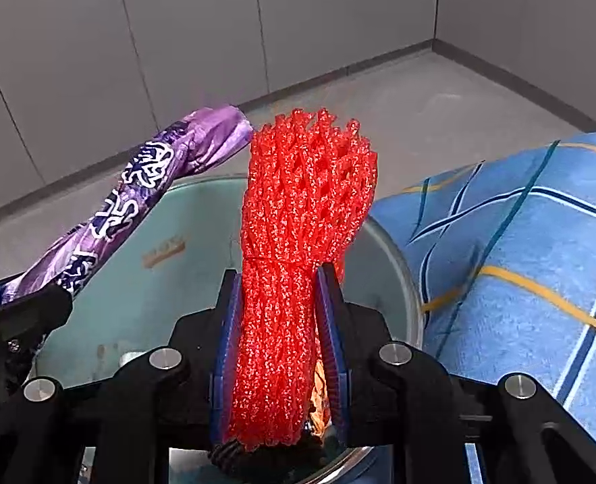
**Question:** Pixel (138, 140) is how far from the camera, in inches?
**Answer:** 46.7 inches

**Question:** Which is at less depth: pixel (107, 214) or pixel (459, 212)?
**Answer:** Pixel (107, 214)

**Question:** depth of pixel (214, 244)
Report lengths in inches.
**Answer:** 12.9 inches

